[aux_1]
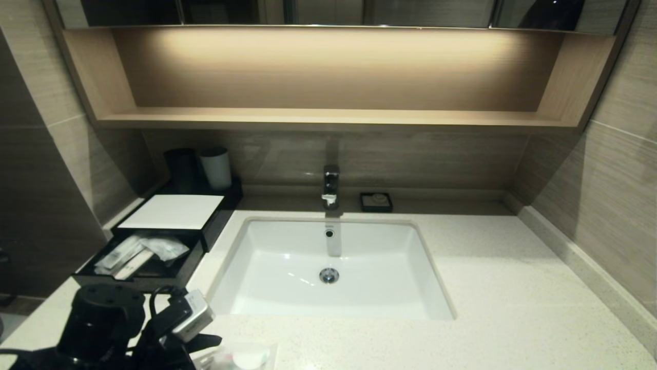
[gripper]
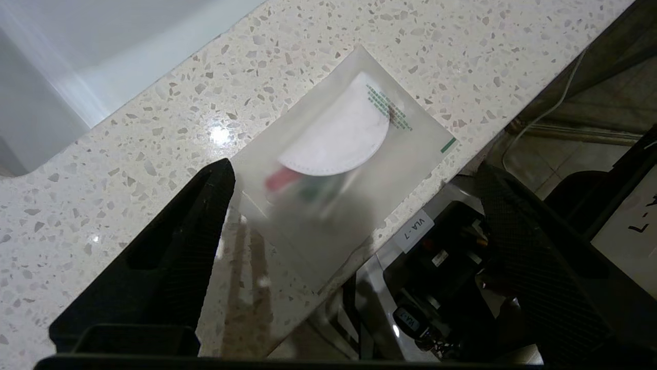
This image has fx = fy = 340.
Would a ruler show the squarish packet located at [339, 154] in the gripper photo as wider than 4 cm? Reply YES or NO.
YES
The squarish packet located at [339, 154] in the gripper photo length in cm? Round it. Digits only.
10
